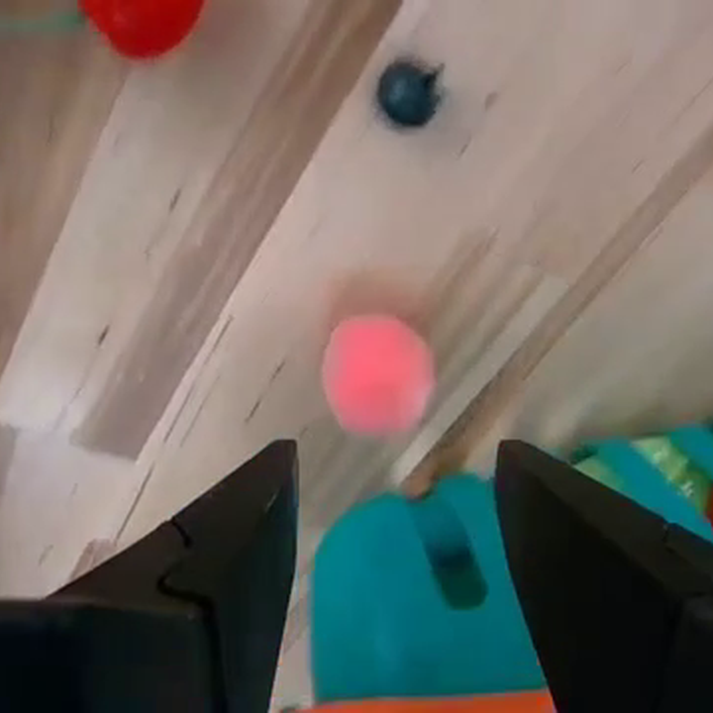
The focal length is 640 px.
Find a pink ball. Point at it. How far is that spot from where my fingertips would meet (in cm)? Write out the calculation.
Where the fingertips would meet: at (410, 473), depth ≈ 11.0 cm
Pink ball: at (377, 373), depth ≈ 15.9 cm
Ahead = object depth - fingertip depth = 15.9 - 11.0 = 4.9 cm
Right of the fingertips ≈ -0.4 cm
Down from the fingertips ≈ -1.6 cm
Distance = sqrt(ahead^2 + right^2 + down^2) = sqrt(4.9^2 + (-0.4)^2 + (-1.6)^2) = 5.2 cm
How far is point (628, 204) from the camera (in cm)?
17.9
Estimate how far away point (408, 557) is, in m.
0.184
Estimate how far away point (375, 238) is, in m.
0.170
